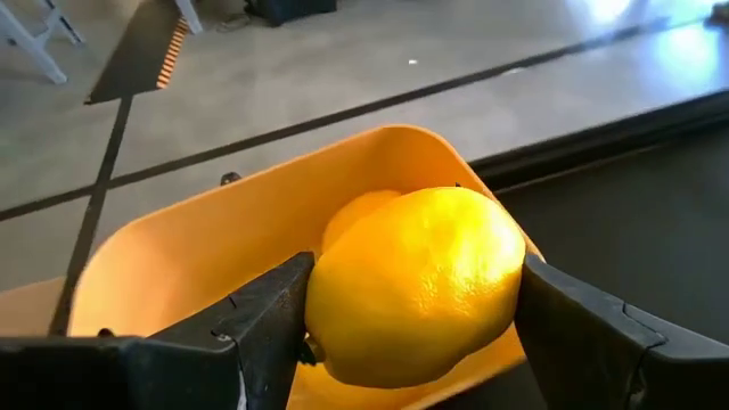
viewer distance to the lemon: 8.6 cm.
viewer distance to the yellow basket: 23.2 cm.
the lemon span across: 4.3 cm.
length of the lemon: 6.2 cm.
